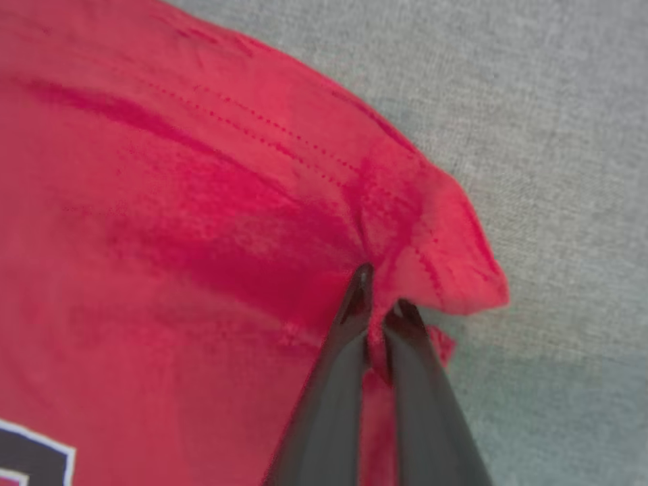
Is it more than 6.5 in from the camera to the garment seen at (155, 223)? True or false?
False.
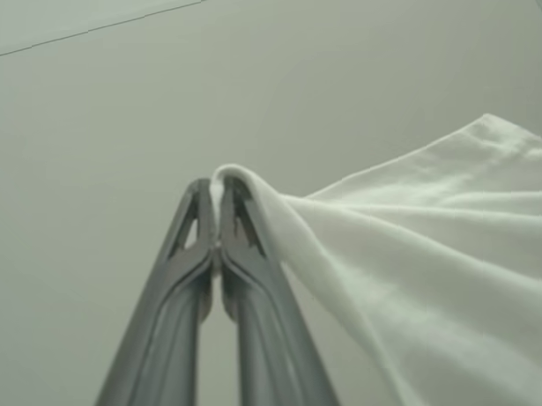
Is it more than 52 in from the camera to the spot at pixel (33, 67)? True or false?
False.
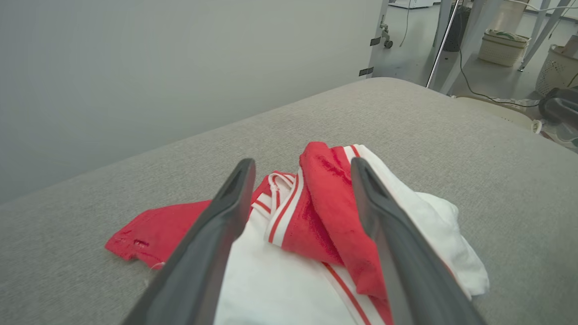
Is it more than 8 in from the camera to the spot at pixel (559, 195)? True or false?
True.
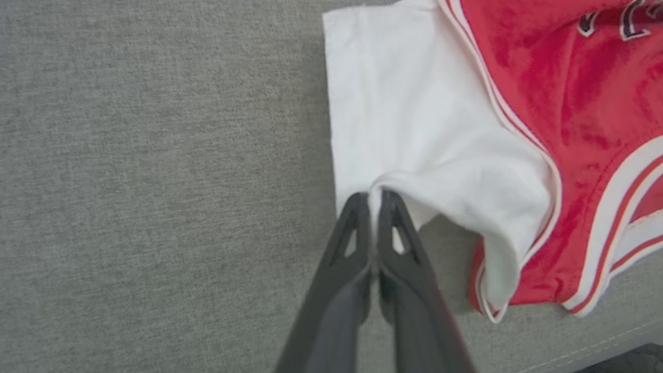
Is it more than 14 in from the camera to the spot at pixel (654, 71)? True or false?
False.
